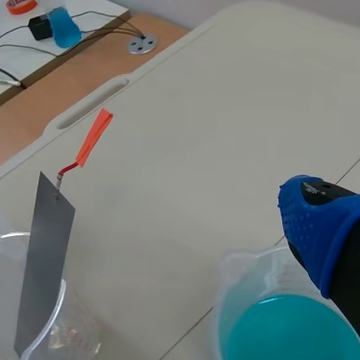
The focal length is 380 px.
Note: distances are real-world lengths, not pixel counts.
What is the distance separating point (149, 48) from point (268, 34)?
18.08 inches

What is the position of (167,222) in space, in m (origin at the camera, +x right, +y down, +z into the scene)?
(-0.011, 0.037, 0.327)

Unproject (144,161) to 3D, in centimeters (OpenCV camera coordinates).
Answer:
(-3.5, -1.8, 37.2)

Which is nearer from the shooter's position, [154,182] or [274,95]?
[154,182]

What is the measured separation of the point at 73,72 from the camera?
86.4cm

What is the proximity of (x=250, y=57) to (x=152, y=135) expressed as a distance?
15.4 cm

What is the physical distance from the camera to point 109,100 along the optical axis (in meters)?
0.43

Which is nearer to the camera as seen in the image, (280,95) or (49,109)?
(280,95)

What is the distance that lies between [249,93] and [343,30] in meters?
0.14

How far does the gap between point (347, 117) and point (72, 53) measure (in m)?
0.74

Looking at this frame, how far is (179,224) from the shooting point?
323 millimetres

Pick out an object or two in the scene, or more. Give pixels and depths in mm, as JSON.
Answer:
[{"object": "plate", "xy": [41, 269], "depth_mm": 223}]

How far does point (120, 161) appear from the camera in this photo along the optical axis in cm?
37.7

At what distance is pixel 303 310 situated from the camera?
237 mm

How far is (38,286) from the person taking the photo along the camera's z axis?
229 millimetres

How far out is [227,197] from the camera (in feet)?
1.09

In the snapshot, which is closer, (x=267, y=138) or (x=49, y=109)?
(x=267, y=138)

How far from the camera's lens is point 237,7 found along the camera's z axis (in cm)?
50.1
